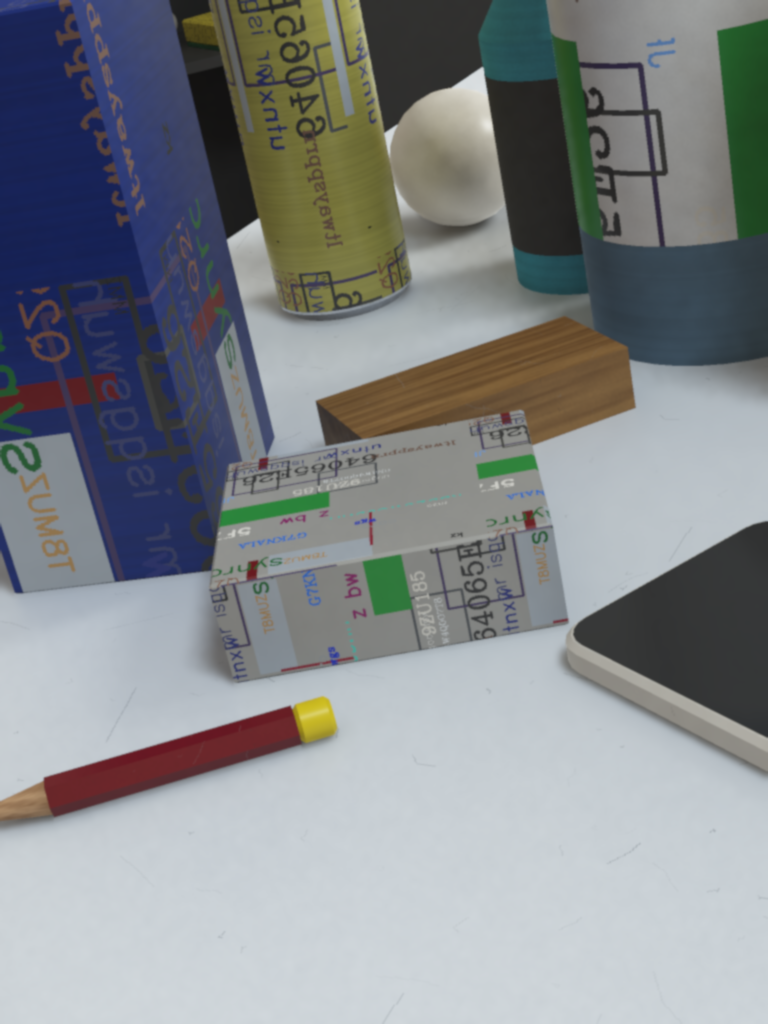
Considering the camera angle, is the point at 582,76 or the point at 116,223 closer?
the point at 116,223

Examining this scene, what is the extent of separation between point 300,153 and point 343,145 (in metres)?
0.016

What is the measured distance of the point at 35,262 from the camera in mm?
422

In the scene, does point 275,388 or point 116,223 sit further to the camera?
point 275,388

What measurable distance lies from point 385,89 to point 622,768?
1.871 metres

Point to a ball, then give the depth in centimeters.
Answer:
(448, 158), 66.9 centimeters

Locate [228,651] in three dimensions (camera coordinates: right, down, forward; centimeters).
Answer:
(-3.7, 3.4, 39.8)

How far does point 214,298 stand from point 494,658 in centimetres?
15.4

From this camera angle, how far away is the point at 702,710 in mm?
343

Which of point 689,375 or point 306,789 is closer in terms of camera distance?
point 306,789

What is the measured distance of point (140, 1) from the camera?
447 millimetres

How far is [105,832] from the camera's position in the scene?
358 mm

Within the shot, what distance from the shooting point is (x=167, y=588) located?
45.6cm

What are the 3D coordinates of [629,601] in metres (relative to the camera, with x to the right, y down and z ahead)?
(0.057, 0.021, 0.386)

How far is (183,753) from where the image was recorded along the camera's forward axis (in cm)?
36.6

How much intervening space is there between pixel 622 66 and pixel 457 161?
186 millimetres

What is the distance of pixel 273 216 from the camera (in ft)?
2.015

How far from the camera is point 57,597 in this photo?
464 millimetres
